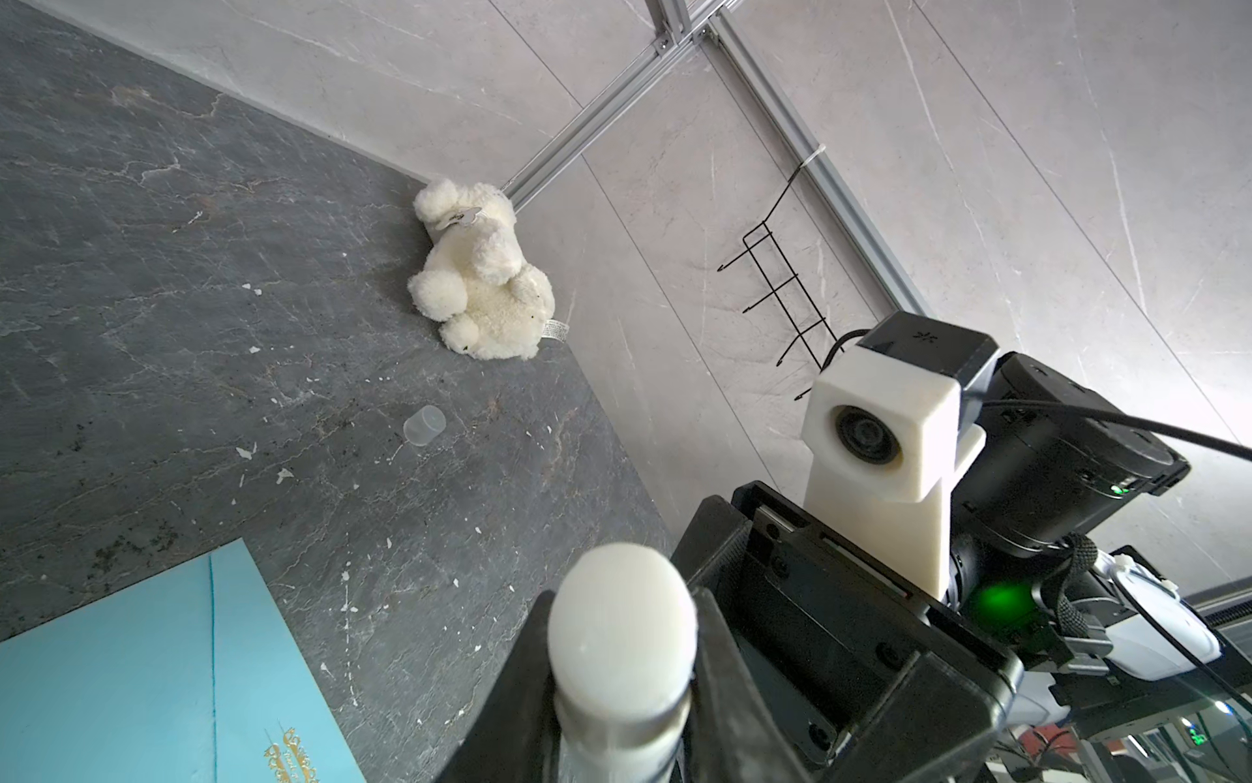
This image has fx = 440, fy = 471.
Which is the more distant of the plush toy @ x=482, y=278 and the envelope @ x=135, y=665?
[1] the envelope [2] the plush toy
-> 2
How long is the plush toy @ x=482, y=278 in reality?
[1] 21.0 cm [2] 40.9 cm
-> 1
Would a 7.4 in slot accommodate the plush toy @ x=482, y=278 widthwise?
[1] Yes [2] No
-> 1
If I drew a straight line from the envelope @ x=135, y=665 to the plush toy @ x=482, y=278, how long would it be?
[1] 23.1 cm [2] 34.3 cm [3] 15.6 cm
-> 2
